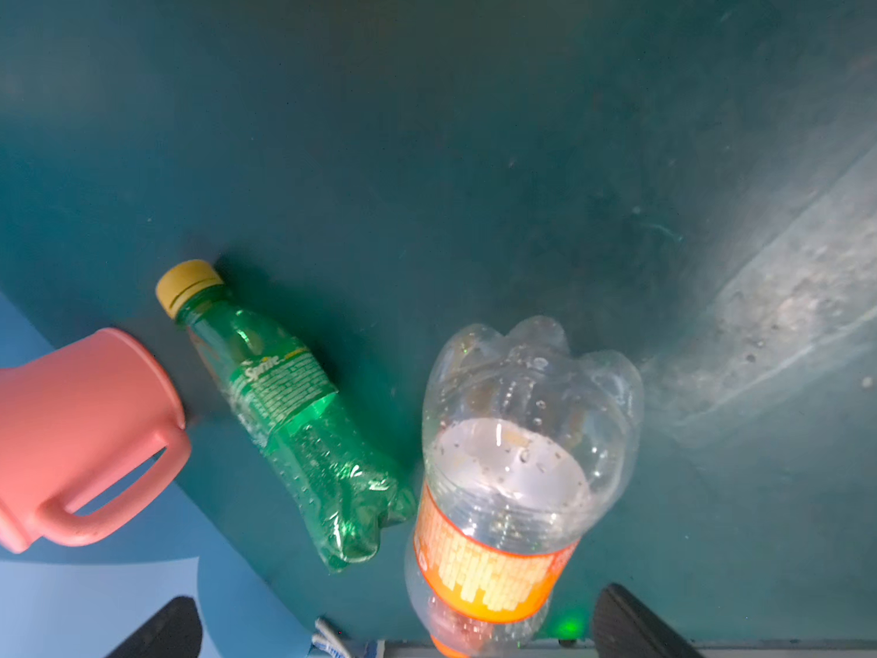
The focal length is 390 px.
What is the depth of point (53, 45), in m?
0.18
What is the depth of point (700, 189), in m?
0.10
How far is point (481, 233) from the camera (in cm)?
13.4
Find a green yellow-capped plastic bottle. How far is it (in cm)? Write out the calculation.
Position in the image: (291, 417)
Opposite edges: (200, 260), (380, 544)
Size in pixels = sqrt((380 - 200)**2 + (544 - 260)**2) = 336 px
Real size ~ 15.1 cm
Depth = focal length * real size / size in pixels = 390 * 15.1 / 336 = 17.5 cm
